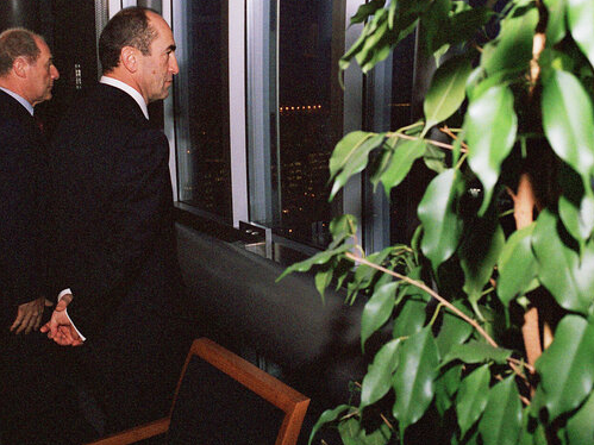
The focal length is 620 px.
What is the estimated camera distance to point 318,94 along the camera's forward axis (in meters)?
2.55

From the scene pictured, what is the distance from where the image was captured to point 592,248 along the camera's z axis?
0.59 m

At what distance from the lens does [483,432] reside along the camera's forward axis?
67 cm

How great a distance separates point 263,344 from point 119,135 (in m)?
0.85

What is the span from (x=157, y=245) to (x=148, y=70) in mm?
581

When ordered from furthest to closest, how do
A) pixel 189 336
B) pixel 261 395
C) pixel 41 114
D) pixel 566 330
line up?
1. pixel 41 114
2. pixel 189 336
3. pixel 261 395
4. pixel 566 330

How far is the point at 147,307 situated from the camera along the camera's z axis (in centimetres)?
203

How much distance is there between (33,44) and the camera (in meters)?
2.67

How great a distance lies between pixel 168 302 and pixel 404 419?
1.49m

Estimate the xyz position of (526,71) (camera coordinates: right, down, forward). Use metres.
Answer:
(0.23, -0.15, 0.64)

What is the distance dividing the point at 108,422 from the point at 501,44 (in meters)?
1.89

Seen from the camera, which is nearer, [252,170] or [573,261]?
[573,261]

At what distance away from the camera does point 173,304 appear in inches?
82.1

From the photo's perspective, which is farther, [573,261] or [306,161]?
[306,161]

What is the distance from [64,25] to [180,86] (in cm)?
165

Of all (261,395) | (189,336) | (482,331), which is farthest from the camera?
(189,336)

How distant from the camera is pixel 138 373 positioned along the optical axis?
6.65 ft

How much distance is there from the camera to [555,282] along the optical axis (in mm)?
581

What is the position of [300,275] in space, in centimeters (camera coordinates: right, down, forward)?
(1, 17, 202)

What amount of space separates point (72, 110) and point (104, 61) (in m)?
0.19

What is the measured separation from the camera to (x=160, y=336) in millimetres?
2052

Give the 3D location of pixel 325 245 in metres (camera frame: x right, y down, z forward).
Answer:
(0.12, 0.09, 2.55)
